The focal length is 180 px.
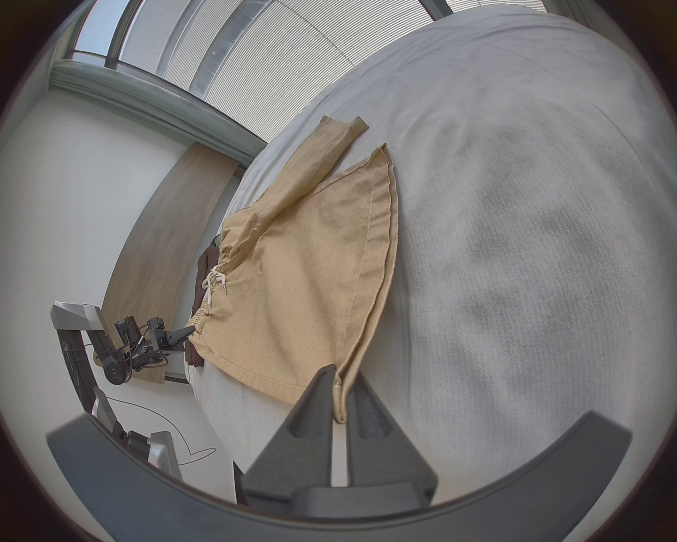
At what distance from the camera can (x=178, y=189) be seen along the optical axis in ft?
2.753

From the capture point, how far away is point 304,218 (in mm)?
230

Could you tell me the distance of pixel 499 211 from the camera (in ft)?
0.291

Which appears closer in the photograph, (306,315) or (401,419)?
(401,419)

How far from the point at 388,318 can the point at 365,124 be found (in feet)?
0.894

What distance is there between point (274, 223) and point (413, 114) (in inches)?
10.11

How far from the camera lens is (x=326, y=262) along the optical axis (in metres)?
0.167

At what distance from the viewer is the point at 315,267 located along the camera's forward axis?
0.176 metres

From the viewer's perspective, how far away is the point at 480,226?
9.6 cm

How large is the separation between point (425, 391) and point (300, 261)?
0.541 ft

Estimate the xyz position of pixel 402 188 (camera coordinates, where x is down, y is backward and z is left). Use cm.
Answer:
(-7.3, -15.0, -5.7)

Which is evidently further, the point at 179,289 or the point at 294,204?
the point at 179,289

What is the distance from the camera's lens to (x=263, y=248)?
27.7cm

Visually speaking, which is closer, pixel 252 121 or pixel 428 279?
pixel 428 279

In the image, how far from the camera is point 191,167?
913 mm

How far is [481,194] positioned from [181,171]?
1471 millimetres

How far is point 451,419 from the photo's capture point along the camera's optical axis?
0.239 ft

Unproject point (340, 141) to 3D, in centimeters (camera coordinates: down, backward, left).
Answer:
(-19.3, -23.8, -0.4)

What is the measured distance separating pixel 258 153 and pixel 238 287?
1.253 meters

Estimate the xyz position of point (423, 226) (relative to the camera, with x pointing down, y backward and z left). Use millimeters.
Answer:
(-33, -126, -63)

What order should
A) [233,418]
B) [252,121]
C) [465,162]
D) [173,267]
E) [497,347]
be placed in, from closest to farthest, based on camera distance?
[497,347]
[465,162]
[233,418]
[173,267]
[252,121]

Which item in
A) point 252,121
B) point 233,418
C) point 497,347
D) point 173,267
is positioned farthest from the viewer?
point 252,121

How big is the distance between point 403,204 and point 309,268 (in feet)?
0.349
